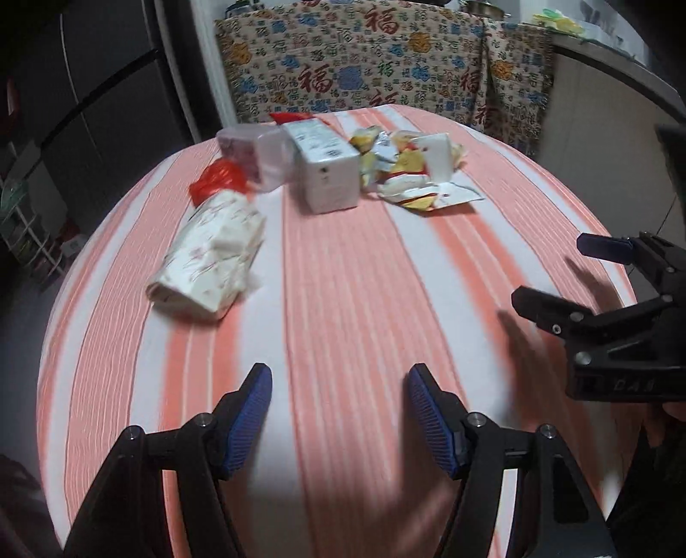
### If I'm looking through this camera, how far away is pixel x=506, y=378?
Pixel x=506, y=378 sits 10.9 centimeters from the camera.

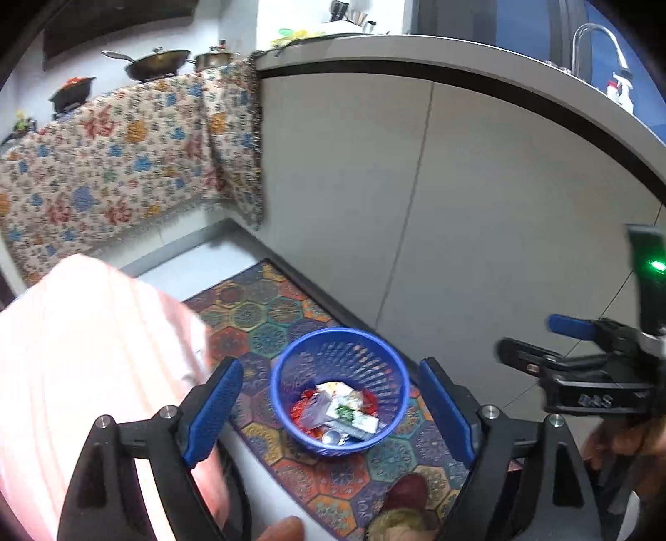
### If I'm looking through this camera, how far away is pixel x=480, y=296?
Pixel x=480, y=296 sits 39.0 centimeters from the camera.

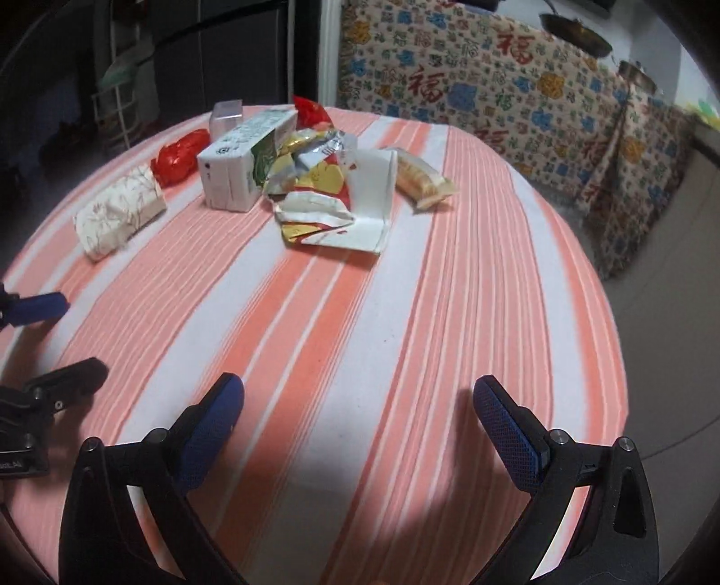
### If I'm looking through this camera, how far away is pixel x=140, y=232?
Pixel x=140, y=232 sits 16.8 centimeters from the camera.

